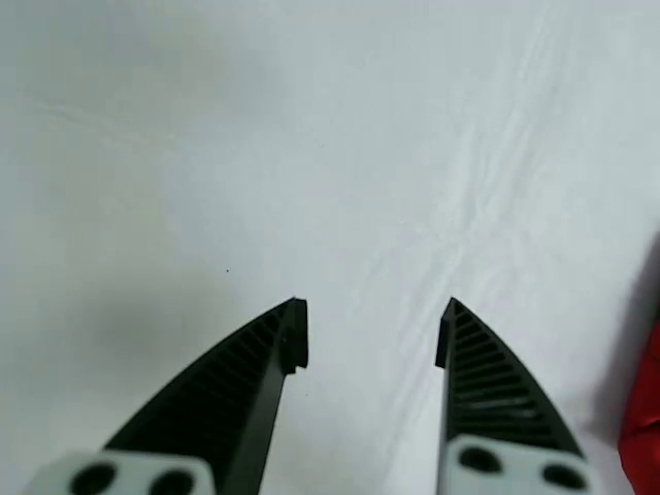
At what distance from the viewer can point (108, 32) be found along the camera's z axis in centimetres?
22.9

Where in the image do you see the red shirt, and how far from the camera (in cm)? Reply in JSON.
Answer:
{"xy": [645, 411], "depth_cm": 22.5}

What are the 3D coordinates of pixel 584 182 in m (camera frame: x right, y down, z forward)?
(0.120, -0.032, 0.221)

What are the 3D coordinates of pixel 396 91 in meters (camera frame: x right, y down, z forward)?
(0.031, -0.075, 0.221)

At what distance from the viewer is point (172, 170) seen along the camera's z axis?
23.7 centimetres

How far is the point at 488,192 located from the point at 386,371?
10.5 centimetres

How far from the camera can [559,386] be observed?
23.9 cm

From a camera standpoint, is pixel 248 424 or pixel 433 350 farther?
pixel 433 350

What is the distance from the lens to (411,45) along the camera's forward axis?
217 millimetres

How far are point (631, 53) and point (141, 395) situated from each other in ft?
0.980

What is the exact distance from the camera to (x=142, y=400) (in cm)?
26.0

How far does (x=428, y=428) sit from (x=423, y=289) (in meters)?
0.076

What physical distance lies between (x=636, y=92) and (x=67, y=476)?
0.252 meters

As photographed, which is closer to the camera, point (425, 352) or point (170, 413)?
point (170, 413)

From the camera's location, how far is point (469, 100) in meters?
0.219

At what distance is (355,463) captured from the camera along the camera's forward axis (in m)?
0.256

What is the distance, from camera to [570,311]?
0.762ft

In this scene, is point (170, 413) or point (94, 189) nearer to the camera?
point (170, 413)
